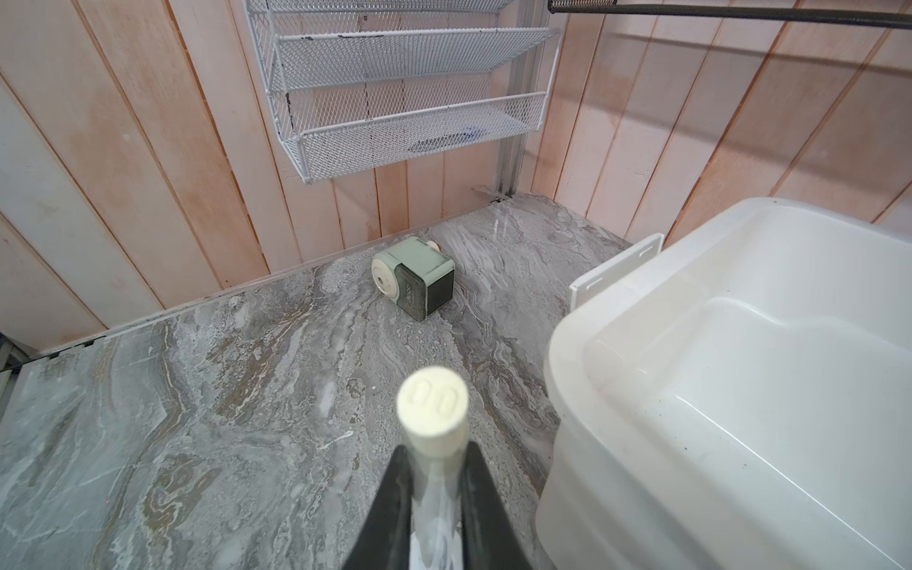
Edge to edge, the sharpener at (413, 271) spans 86 mm.
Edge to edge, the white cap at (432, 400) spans 14 mm.
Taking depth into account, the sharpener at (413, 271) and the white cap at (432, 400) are 275 mm apart.
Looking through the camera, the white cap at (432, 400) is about 65 mm away.
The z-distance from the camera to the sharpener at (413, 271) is 337 mm.
